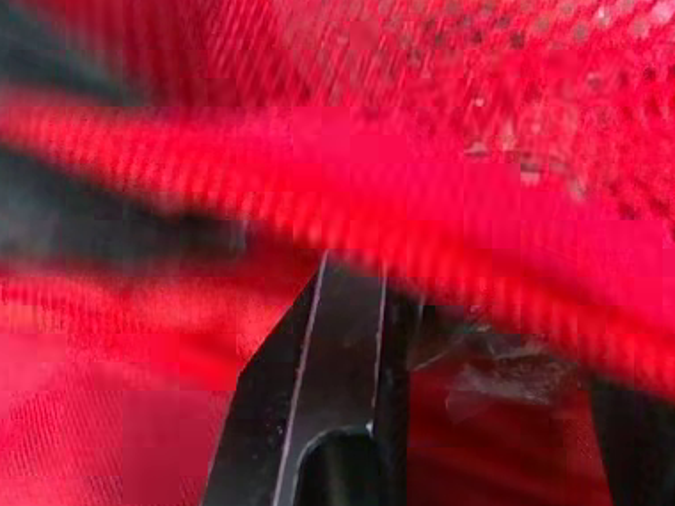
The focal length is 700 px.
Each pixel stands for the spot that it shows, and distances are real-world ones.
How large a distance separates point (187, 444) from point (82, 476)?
15 mm

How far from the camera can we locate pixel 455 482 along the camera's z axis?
9.0 centimetres

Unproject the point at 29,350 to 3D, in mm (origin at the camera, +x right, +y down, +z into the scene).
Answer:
(-44, 14, 105)

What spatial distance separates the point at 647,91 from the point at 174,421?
0.251 ft

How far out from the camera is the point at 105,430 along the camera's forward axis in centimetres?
9.9

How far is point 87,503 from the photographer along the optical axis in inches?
3.75

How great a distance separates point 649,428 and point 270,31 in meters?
0.083

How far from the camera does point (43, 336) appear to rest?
105 millimetres

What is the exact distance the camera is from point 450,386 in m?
0.092

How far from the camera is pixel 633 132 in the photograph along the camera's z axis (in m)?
0.083

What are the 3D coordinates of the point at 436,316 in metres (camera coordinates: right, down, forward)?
(0.012, 0.008, 0.084)

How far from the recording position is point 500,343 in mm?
87

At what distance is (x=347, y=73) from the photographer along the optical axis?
4.00 inches

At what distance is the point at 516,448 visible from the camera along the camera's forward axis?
89 mm

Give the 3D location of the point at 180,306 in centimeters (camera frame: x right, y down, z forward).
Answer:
(-2.2, 0.7, 10.1)

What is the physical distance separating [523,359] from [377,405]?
31 millimetres

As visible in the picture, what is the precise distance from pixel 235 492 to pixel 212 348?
3.9 centimetres
